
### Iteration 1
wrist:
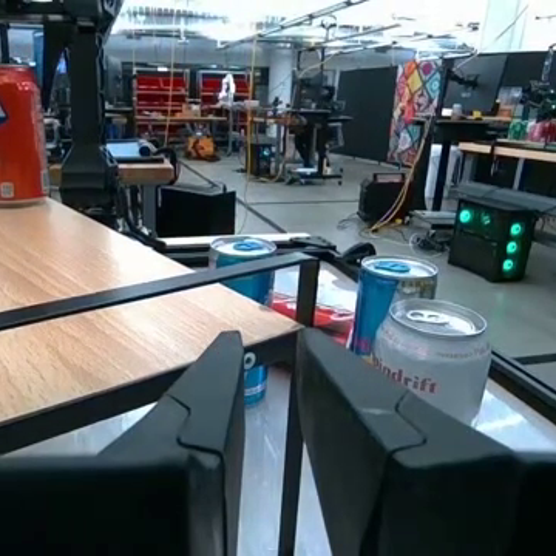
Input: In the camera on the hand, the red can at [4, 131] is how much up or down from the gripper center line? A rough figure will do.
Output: 19mm up

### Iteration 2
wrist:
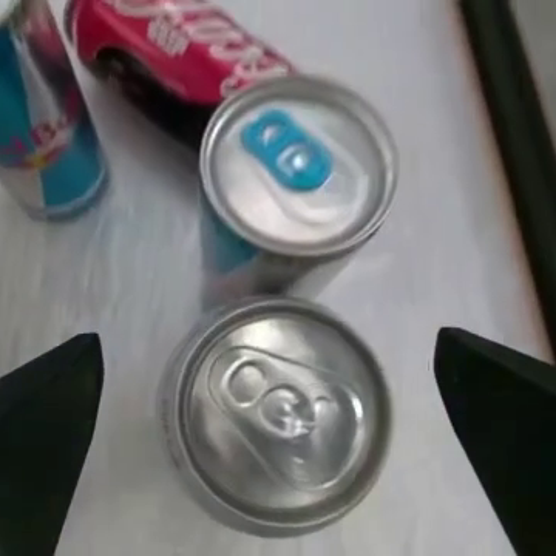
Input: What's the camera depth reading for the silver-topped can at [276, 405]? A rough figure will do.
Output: 130mm
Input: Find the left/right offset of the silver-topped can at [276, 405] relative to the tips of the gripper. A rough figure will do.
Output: 5mm right

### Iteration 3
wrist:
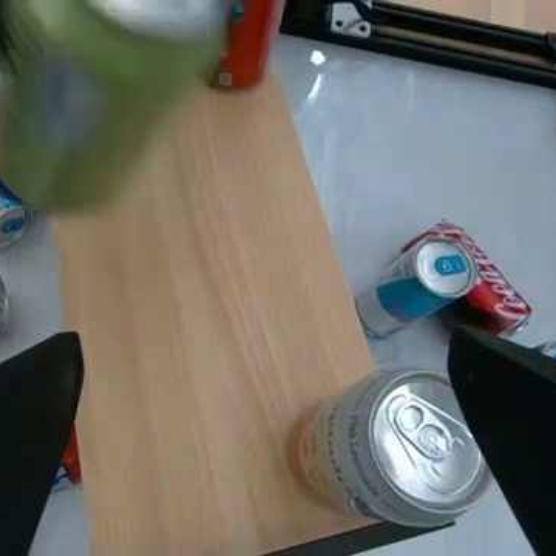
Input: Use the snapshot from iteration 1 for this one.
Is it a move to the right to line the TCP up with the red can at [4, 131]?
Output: No
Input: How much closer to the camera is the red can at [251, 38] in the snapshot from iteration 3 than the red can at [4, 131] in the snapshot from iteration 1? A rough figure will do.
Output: 82mm
